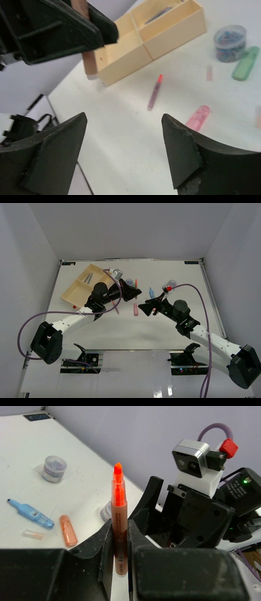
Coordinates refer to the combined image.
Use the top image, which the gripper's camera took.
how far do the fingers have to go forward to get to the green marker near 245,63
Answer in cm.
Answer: About 18.1 cm along the axis.
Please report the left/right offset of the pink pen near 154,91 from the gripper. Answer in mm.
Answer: Close to 68 mm to the right.
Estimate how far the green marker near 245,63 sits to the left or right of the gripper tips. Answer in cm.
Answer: 23.8 cm to the right to line up with the green marker near 245,63.
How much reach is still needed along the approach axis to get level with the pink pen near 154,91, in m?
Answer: Close to 0.195 m.
